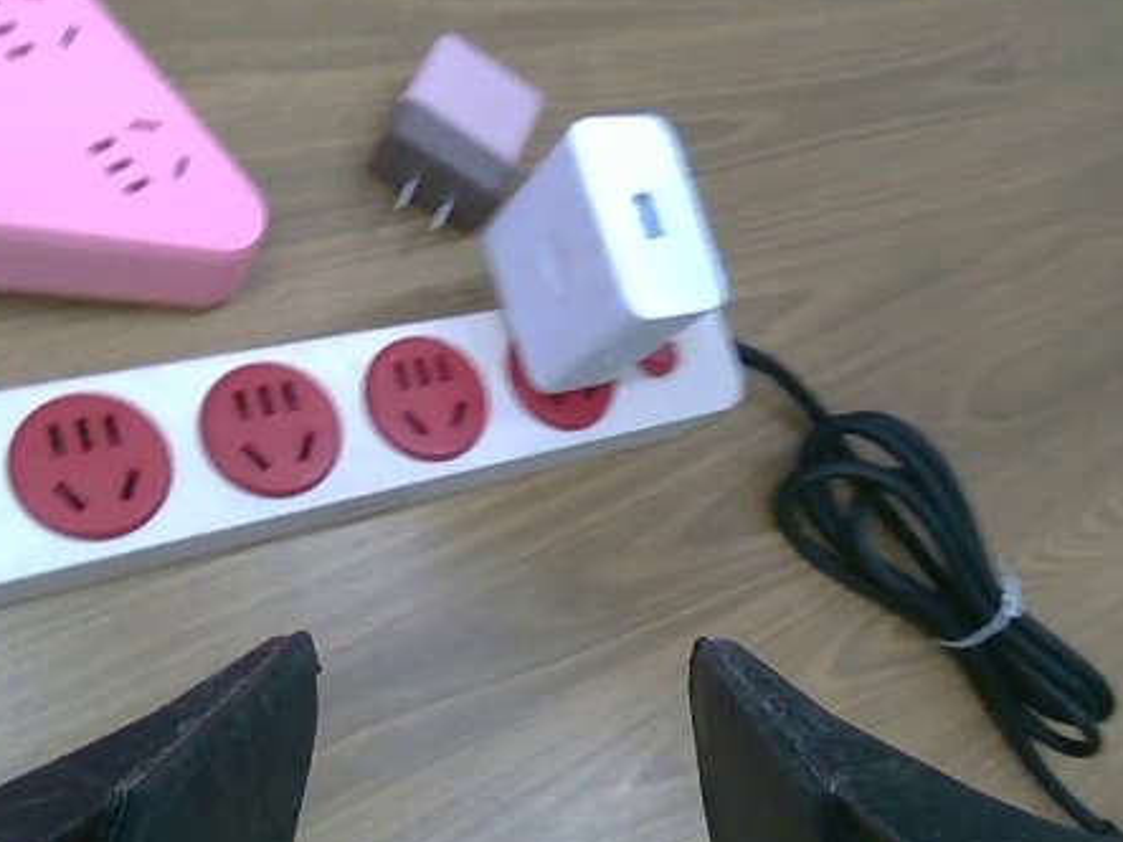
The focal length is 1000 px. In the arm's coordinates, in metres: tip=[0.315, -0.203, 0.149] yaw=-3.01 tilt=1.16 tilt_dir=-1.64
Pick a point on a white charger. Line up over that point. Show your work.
White charger: pixel (604, 259)
Spot straight below the gripper: (309, 711)
Offset right in the picture ≈ 0.049 m
Offset up in the picture ≈ 0.105 m
Picture right, in the arm's axes = (cos(yaw), sin(yaw)) = (cos(-3.01), sin(-3.01)) = (-0.991, -0.131)
Picture up, in the arm's axes = (-sin(yaw), cos(yaw)) = (0.131, -0.991)
Move = offset right × picture right + offset up × picture up = 0.049 × (-0.991, -0.131) + 0.105 × (0.131, -0.991) = (-0.035, -0.110) m
New position = tip + move = (0.315, -0.203) + (-0.035, -0.110) = (0.280, -0.313) m
Distance to move = √((-0.035)² + (-0.110)²) = 0.115 m
Lined up before the move (within 0.02 m)? 0.115 ≥ 0.02, so no
